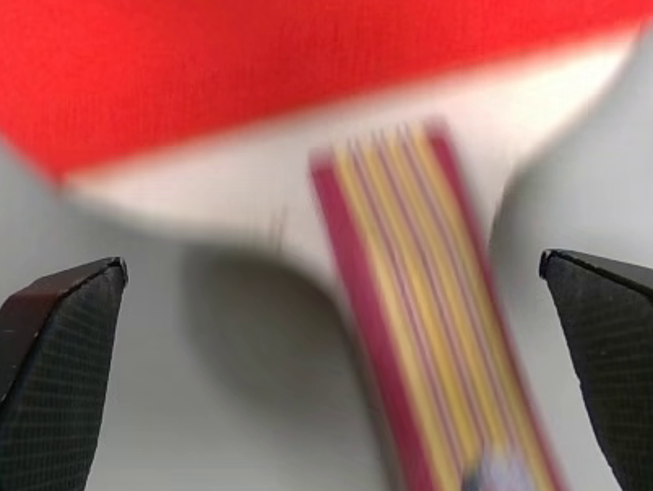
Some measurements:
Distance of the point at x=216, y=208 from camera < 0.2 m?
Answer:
yes
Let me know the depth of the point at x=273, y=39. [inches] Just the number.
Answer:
4.7
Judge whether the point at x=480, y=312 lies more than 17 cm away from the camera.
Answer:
no
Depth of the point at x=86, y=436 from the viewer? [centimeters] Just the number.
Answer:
8.4
